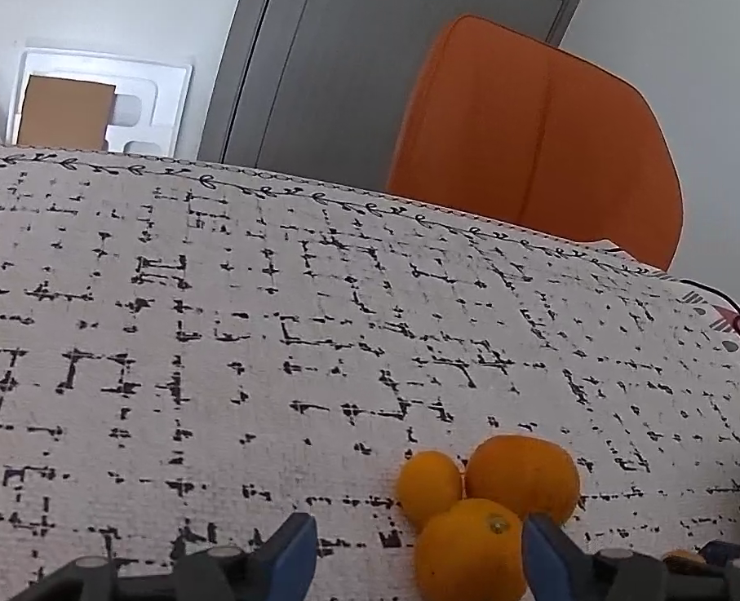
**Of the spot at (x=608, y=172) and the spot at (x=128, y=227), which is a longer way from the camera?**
the spot at (x=608, y=172)

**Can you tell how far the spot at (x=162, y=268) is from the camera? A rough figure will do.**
about 28 centimetres

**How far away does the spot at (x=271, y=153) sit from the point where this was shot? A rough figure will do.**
about 163 centimetres

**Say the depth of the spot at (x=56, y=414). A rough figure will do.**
about 19 centimetres

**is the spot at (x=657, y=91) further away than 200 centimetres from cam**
no

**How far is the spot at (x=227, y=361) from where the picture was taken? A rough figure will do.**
about 24 centimetres

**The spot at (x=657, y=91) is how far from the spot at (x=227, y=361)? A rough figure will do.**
about 134 centimetres

